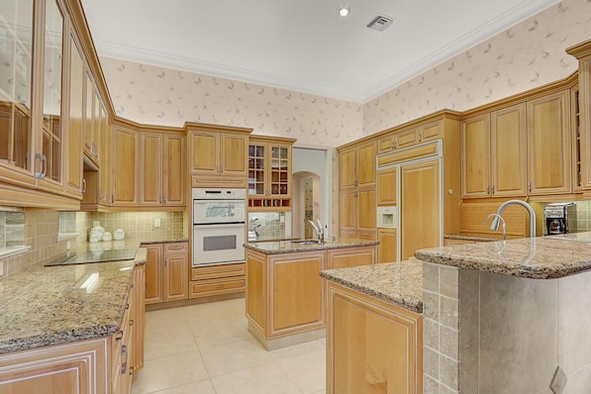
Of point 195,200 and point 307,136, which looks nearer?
point 195,200

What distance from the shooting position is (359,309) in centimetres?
140

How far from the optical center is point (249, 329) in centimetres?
313

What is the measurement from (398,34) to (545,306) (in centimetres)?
369

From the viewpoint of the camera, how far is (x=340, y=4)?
130 inches

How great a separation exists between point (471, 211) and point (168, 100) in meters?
4.42

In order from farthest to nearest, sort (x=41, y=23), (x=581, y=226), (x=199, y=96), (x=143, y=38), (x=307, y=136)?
(x=307, y=136) > (x=199, y=96) > (x=143, y=38) > (x=581, y=226) > (x=41, y=23)

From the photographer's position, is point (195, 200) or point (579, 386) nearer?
point (579, 386)

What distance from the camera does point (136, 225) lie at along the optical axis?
4219 millimetres

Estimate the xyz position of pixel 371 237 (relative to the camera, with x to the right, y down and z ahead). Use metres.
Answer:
(1.24, 0.65, 4.90)

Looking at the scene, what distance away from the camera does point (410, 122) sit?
413cm

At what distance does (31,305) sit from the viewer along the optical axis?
1.22 metres

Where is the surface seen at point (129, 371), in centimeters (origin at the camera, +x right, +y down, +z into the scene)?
(-93, 98, 166)

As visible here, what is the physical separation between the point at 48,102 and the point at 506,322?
6.68 feet

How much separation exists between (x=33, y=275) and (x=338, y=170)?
188 inches

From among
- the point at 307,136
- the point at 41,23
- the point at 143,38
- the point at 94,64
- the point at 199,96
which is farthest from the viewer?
the point at 307,136

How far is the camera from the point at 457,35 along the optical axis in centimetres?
395

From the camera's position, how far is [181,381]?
87.8 inches

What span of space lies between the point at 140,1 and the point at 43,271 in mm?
2905

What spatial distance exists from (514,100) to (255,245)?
320 centimetres

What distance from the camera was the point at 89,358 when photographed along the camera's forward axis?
99 centimetres

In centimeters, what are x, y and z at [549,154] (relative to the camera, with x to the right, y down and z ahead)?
(254, -42, 305)

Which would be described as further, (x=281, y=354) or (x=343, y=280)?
(x=281, y=354)
